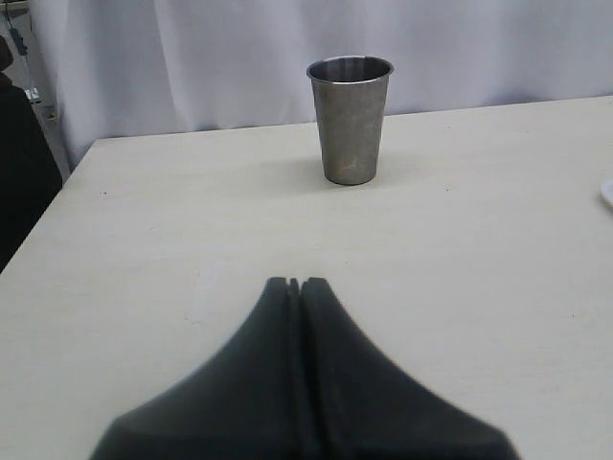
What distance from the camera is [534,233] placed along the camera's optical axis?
426mm

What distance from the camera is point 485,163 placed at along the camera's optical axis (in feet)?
1.78

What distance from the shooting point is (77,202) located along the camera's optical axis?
536 millimetres

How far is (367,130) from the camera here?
491 millimetres

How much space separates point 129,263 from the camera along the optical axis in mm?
435

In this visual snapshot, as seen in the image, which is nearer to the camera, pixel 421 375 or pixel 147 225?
pixel 421 375

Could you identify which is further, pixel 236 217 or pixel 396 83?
pixel 396 83

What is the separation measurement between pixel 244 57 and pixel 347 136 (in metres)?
0.23

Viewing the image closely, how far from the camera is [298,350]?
105 mm

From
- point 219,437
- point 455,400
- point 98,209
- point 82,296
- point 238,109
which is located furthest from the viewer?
point 238,109

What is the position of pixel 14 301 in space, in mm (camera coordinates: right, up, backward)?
(-244, -78, -402)

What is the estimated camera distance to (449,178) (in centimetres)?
51.9

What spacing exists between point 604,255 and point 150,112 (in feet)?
1.88

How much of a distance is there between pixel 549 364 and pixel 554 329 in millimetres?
33

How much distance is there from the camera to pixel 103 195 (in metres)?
0.54

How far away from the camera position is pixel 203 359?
1.097 feet

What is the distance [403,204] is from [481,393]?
22.1 centimetres

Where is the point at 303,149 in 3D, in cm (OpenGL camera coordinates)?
(-0.2, 7.6, -61.1)

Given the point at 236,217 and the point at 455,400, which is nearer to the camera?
the point at 455,400

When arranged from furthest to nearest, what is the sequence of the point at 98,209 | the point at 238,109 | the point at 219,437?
the point at 238,109
the point at 98,209
the point at 219,437

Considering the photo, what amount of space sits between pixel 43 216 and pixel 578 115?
67.0cm

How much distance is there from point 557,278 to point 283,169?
0.31 meters

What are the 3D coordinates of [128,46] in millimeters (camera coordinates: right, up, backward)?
(-230, 212, -621)
